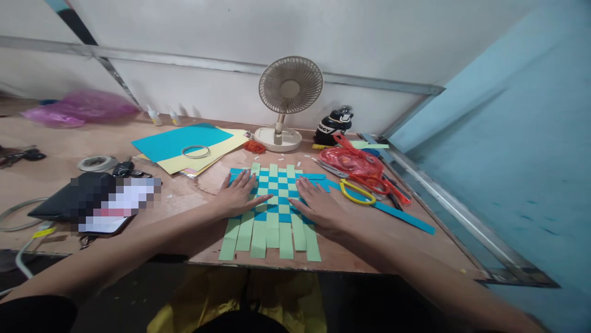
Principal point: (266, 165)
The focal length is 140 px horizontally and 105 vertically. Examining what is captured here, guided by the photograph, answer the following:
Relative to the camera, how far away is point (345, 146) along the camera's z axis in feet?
1.635

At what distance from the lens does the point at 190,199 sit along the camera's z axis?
1.166ft

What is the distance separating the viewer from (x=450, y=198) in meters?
0.456

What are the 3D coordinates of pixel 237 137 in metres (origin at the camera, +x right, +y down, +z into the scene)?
(-0.111, -0.141, 0.557)

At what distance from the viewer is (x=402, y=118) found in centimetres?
60.3

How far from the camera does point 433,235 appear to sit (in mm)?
341

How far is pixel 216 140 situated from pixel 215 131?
9.3 centimetres

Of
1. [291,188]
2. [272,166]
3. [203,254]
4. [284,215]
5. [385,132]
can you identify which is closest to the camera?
[203,254]

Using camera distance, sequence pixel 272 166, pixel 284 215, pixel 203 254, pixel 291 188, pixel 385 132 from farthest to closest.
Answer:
pixel 385 132 > pixel 272 166 > pixel 291 188 > pixel 284 215 > pixel 203 254

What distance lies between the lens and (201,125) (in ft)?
2.153

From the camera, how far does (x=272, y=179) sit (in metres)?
0.430

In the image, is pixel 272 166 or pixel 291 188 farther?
pixel 272 166

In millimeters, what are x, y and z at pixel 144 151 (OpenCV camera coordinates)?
(-394, -56, 468)

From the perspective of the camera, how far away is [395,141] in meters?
0.884

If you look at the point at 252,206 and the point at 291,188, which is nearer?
the point at 252,206

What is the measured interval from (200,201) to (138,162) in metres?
0.275

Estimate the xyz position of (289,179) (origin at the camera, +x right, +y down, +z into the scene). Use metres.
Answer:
(0.070, 0.058, 0.431)

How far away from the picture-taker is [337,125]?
0.512m

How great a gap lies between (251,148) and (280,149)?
0.105m

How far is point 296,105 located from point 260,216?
1.469 ft

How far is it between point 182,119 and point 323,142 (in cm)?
66.3

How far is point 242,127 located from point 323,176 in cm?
46.0

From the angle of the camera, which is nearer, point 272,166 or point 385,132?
point 272,166
